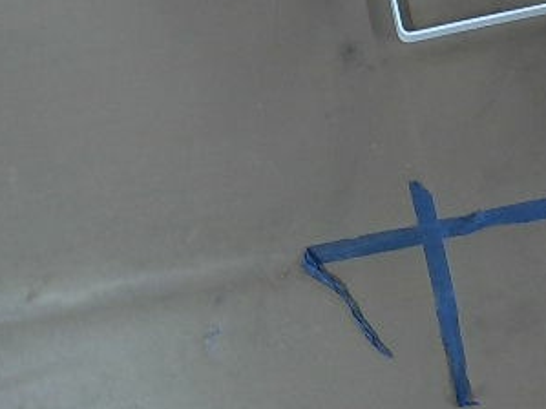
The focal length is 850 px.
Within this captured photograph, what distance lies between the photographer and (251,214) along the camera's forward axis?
43.5cm

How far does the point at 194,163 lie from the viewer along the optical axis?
17.32 inches

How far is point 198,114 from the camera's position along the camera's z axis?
1.449ft

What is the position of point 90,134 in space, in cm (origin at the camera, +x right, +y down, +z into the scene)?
(-9.7, -3.7, 44.6)

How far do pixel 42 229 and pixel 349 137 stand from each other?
167 millimetres

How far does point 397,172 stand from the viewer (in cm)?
43.0

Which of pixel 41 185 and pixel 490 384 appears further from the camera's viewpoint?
pixel 41 185

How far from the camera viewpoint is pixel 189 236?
437 mm

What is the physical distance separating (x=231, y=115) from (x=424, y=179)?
0.342 feet

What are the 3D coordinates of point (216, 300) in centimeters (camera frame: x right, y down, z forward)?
(-2.9, 4.9, 43.4)

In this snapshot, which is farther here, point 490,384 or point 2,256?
point 2,256

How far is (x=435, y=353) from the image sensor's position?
1.383ft

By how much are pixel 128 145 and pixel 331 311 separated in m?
0.14

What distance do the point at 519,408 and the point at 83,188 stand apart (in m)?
0.24

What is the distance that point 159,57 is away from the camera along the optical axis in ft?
1.46

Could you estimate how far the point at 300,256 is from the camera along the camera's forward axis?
16.98 inches

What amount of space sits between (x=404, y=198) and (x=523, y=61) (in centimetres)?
9.1

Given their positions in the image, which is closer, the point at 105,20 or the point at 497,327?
the point at 497,327

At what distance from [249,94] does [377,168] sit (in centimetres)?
7.7

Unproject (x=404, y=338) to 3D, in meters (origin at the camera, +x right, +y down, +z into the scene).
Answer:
(0.065, 0.066, 0.424)

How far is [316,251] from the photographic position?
43.1cm
